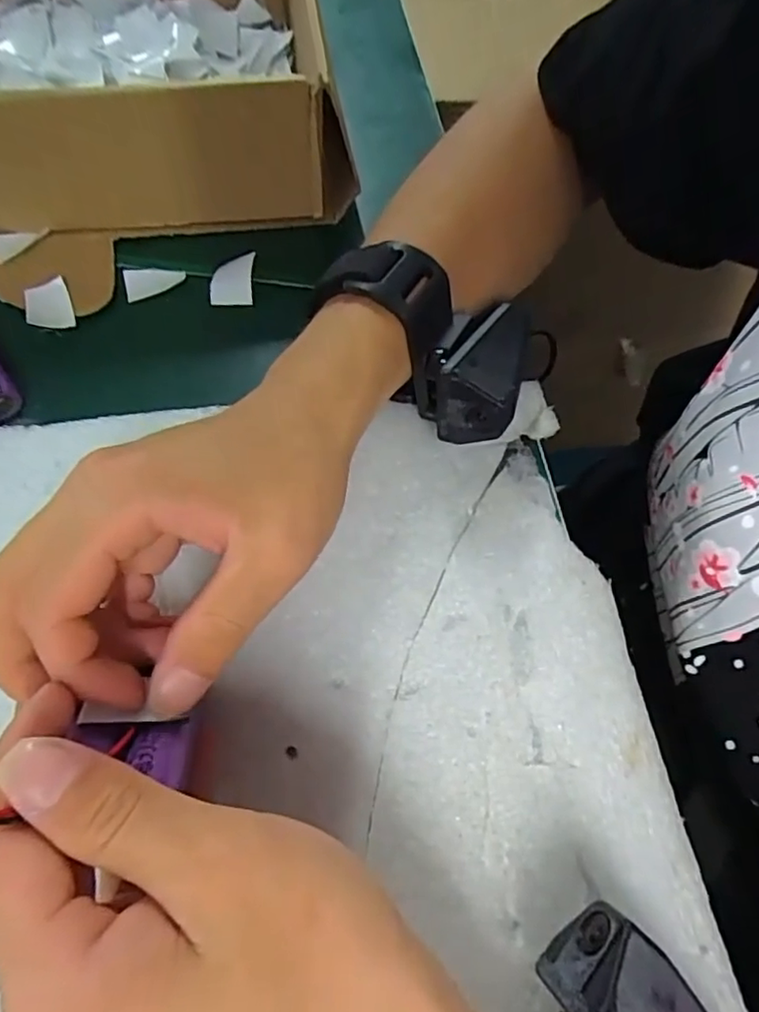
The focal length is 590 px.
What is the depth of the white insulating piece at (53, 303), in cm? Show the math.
Endpoints: (57, 276), (57, 330)
Actual span ≈ 2.6 cm
Apparent span = 330 - 276 = 54 px
Depth = focal length * actual span / apparent span = 590 * 2.6 / 54 = 28.4 cm
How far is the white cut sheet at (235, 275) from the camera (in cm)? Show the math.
Endpoints: (248, 252), (248, 306)
Actual span ≈ 2.8 cm
Apparent span = 306 - 252 = 54 px
Depth = focal length * actual span / apparent span = 590 * 2.8 / 54 = 30.6 cm
